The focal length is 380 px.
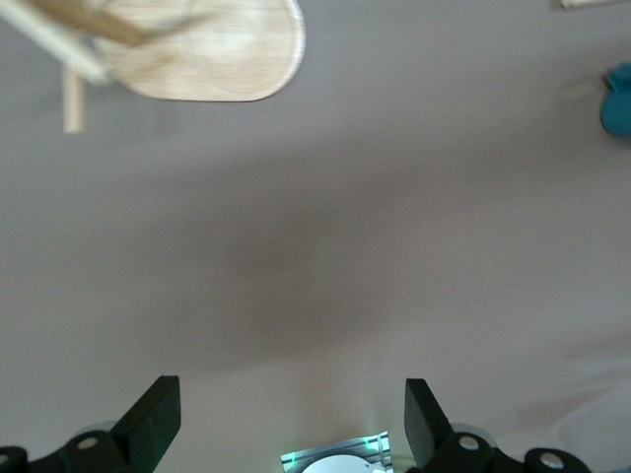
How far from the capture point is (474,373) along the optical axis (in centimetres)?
65.0

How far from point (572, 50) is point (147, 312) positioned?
65.5 cm

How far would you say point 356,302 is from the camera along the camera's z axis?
1.864ft

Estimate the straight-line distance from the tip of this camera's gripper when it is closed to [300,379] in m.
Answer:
0.47

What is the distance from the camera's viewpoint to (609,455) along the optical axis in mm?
778

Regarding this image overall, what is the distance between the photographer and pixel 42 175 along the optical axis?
0.45m

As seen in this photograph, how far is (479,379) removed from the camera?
0.66 m

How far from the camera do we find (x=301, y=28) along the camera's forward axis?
418 mm

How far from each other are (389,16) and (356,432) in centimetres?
63.8

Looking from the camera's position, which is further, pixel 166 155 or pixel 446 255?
pixel 446 255

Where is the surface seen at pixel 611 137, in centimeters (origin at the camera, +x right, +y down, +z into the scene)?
(40.6, -14.3, 52.5)

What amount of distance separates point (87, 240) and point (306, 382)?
380 mm

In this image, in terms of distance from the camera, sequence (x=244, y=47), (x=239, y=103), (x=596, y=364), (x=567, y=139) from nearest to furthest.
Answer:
(x=244, y=47) < (x=239, y=103) < (x=567, y=139) < (x=596, y=364)

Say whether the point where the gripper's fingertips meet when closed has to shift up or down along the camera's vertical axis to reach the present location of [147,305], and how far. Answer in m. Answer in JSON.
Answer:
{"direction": "down", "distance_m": 0.028}

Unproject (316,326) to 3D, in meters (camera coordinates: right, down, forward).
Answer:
(-0.003, 0.130, 0.576)

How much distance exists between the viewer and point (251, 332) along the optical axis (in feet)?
1.85

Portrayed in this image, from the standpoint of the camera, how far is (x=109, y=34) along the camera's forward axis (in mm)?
336

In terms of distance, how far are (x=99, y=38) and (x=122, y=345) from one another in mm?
395

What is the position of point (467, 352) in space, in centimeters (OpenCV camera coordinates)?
(24.7, 18.5, 63.0)

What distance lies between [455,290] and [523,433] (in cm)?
36.9

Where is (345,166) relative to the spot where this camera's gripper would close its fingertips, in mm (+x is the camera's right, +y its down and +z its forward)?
(45, -158, 327)

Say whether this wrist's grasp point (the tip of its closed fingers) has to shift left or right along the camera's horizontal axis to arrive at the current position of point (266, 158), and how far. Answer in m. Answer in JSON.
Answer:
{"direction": "left", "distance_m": 0.054}

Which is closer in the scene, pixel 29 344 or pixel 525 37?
pixel 525 37

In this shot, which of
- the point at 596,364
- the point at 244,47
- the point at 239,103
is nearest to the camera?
the point at 244,47

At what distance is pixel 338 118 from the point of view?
1.538 ft

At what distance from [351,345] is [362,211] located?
0.716ft

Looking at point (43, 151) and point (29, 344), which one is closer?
point (43, 151)
